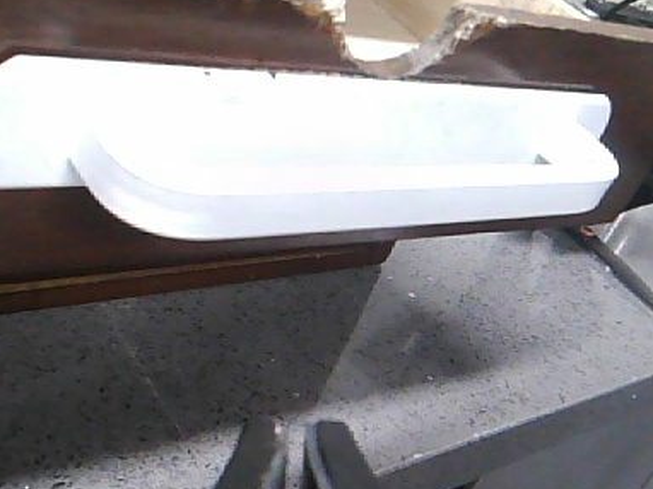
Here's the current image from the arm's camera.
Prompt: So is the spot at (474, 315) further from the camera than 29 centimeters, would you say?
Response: yes

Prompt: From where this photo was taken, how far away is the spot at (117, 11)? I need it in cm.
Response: 17.2 centimeters

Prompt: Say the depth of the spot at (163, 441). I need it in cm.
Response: 32.5 centimeters

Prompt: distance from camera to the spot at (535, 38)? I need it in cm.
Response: 25.4 centimeters

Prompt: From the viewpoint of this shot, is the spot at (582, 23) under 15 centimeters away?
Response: no

